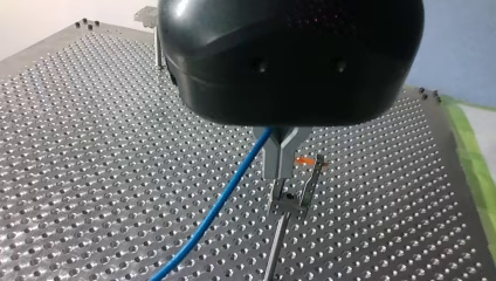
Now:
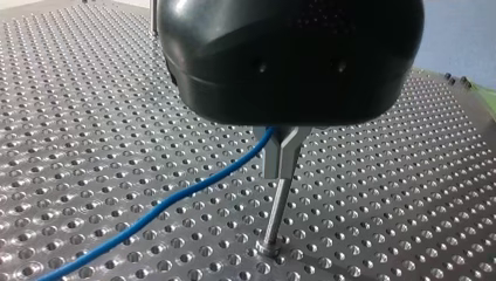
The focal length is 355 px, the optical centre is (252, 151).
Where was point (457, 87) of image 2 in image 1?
[429, 100]
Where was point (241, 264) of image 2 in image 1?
out of view
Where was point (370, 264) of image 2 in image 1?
out of view
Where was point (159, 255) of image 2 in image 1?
out of view
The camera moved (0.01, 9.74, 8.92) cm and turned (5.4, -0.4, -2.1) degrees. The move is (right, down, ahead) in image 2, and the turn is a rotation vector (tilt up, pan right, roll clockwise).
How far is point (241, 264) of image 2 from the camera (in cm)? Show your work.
Same point in image 1: out of view, so can't triangulate
Depth ≈ 23.4 cm
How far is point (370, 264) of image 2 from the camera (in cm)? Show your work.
Same point in image 1: out of view, so can't triangulate
Depth ≈ 25.4 cm
